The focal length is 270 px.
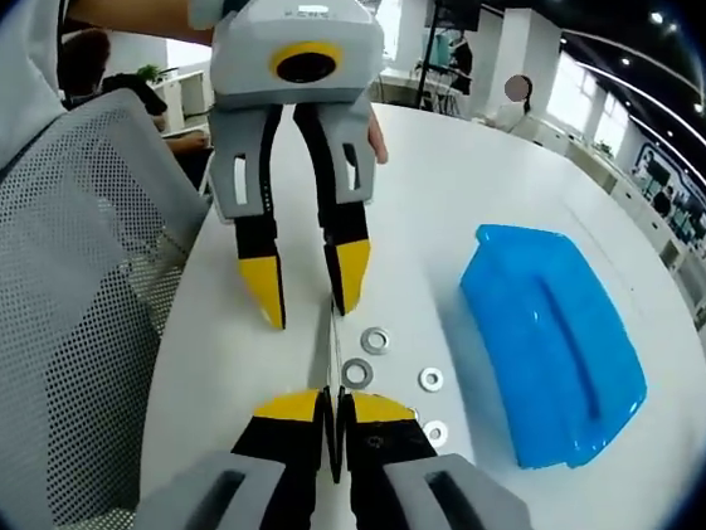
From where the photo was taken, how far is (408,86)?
1.825 metres

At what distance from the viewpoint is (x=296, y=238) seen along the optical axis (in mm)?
218

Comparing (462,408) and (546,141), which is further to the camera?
(546,141)

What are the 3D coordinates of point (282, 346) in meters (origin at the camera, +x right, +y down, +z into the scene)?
(-0.042, 0.049, 0.150)

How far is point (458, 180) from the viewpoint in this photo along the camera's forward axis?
34.8 centimetres

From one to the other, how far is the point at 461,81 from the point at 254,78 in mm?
2677

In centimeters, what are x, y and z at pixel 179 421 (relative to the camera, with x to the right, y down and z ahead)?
(-9.5, 8.6, 10.5)

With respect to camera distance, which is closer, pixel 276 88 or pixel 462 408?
pixel 276 88

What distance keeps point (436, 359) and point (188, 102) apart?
4232 mm

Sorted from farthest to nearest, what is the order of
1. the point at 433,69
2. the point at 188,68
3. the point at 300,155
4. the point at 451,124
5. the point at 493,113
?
the point at 188,68 → the point at 493,113 → the point at 433,69 → the point at 451,124 → the point at 300,155

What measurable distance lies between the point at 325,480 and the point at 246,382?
0.070 meters

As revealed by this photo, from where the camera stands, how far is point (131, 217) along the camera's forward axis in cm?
16.4

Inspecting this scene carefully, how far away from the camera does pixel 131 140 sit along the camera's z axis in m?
0.149

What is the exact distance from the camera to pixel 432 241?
0.784 feet

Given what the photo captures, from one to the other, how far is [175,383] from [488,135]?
83.8cm

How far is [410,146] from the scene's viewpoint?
16.42 inches

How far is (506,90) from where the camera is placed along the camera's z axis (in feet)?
5.113

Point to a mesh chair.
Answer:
(45, 343)

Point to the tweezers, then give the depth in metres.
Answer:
(334, 343), 0.156 metres
